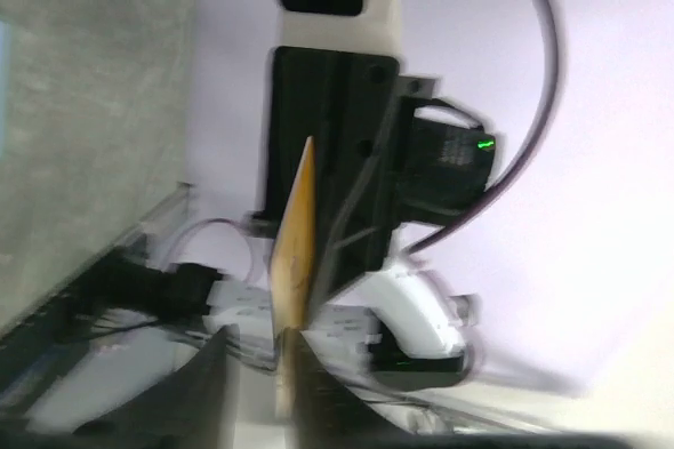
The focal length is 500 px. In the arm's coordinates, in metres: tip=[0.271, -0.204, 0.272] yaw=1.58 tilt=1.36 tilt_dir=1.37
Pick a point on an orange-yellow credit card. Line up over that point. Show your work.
Orange-yellow credit card: pixel (293, 257)
Where the gripper would land: left of the picture
Error right in the picture: about 0.039 m
Error up in the picture: about -0.018 m
Picture right, in the arm's axes = (cos(yaw), sin(yaw)) = (cos(1.58), sin(1.58)) = (-0.009, 1.000)
Picture up, in the arm's axes = (-sin(yaw), cos(yaw)) = (-1.000, -0.009)
Move = error right * picture right + error up * picture up = 0.039 * (-0.009, 1.000) + (-0.018) * (-1.000, -0.009) = (0.018, 0.039) m
Goal = tip + move = (0.271, -0.204) + (0.018, 0.039) = (0.289, -0.165) m
Length of the move = sqrt(0.018^2 + 0.039^2) = 0.043 m
Lined up before the move (within 0.02 m)? 0.043 >= 0.02, so no
